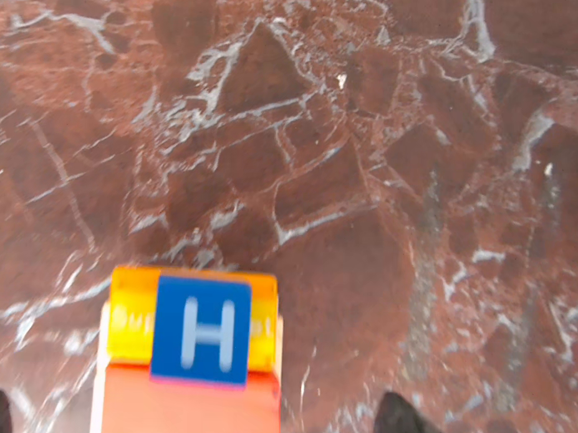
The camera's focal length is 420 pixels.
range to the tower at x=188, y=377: 0.129 metres
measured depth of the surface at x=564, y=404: 0.226 metres
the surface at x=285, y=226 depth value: 0.200 metres
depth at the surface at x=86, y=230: 0.178 metres
